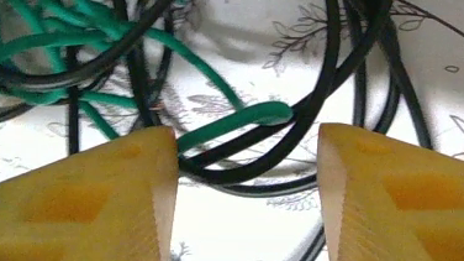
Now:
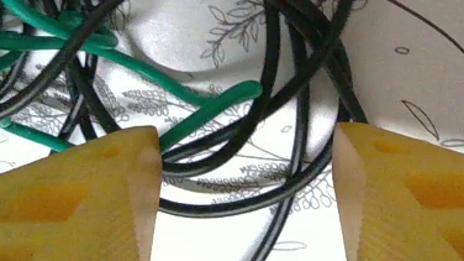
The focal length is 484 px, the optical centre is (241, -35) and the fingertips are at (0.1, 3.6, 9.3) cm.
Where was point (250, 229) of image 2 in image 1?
[303, 224]
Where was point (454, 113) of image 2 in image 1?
out of view
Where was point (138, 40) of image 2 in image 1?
[207, 49]
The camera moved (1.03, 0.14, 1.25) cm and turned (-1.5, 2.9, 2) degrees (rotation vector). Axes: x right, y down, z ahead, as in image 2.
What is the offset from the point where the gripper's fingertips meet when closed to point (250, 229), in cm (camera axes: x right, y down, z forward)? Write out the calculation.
In image 1: (303, 224)
Lens distortion: small
Without the rotation = (303, 224) rotated by (1.5, -2.9, -2) degrees = (286, 205)
Disparity in x = 286 - 250 = 36 px
Pixels from centre = 286 - 241 = 45 px
Depth = (focal length · move right - pixels from centre · move ahead) / disparity = (484 · 1.03 - 45 · 1.25) / 36 = (498.52 - 56.25) / 36 = 442.27 / 36 = 12.3 cm
Right of the camera = (x - centre x) · depth / focal length = (250 - 241) · 12.3 / 484 = 0.2 cm
Down from the camera = (y - centre y) · depth / focal length = (229 - (-35)) · 12.3 / 484 = 6.7 cm
From the fingertips = (right, down, depth) - fingertips = (0.2, 6.7, 12.3) - (0.1, 3.6, 9.3) = (0.1, 3.1, 3.0) cm
Between the fingers? no
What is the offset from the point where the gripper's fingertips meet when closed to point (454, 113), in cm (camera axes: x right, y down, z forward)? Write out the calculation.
In image 1: out of view, so can't triangulate
Depth by eye ≈ 10.7 cm
Right of the camera = (x - centre x) · depth / focal length = (454 - 241) · 10.7 / 484 = 4.7 cm
Down from the camera = (y - centre y) · depth / focal length = (113 - (-35)) · 10.7 / 484 = 3.3 cm
From the fingertips = (right, down, depth) - fingertips = (4.7, 3.3, 10.7) - (0.1, 3.6, 9.3) = (4.6, -0.3, 1.4) cm
Between the fingers? maybe
